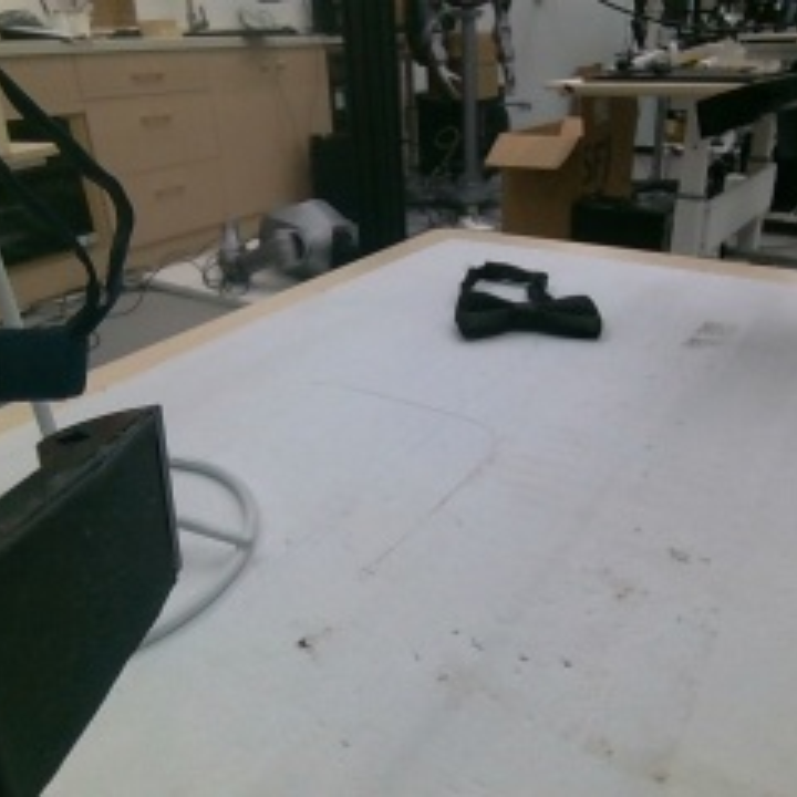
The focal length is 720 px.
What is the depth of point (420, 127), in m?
3.662
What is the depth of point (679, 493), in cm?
32.2
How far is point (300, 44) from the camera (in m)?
3.180
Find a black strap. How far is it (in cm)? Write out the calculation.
Position in the image: (566, 317)
Edges: (459, 300), (589, 300)
Apparent size = 589 - 459 = 130 px
Physical size ≈ 9.0 cm
Distance = focal length · physical size / apparent size = 720 · 9.0 / 130 = 49.8 cm
